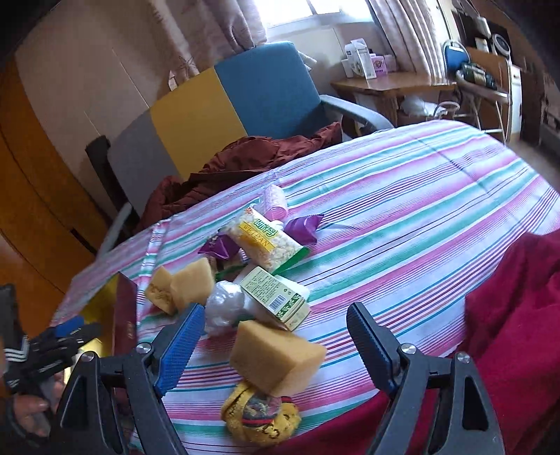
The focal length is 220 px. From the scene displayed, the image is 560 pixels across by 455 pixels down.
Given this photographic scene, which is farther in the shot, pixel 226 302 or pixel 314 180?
pixel 314 180

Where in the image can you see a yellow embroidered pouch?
(260, 418)

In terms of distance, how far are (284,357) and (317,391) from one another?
67 millimetres

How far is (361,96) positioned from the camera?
2.417 ft

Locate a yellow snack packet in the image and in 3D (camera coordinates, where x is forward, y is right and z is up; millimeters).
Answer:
(262, 242), at (261, -16, 3)

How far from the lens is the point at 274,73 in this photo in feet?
2.372

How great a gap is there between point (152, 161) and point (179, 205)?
1.783 ft

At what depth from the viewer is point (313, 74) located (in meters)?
0.933

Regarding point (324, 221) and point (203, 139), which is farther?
point (203, 139)

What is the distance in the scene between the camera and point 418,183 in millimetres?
282

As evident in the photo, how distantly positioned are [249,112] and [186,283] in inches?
32.65

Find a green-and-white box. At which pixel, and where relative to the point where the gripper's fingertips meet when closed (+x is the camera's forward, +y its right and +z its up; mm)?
(274, 292), offset (72, -2, -10)

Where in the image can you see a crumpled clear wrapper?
(223,306)

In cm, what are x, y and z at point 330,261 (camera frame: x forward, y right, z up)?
(26.1, 6.9, -2.1)

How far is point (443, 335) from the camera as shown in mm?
144

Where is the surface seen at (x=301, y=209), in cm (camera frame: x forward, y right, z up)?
(34.6, 4.2, 5.6)

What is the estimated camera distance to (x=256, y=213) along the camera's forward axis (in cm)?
28.9

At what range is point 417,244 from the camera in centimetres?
22.2

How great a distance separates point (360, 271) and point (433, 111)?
95.2 centimetres

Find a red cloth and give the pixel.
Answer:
[518,315]

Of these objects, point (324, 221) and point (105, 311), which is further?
point (105, 311)

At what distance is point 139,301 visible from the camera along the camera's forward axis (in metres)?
0.357
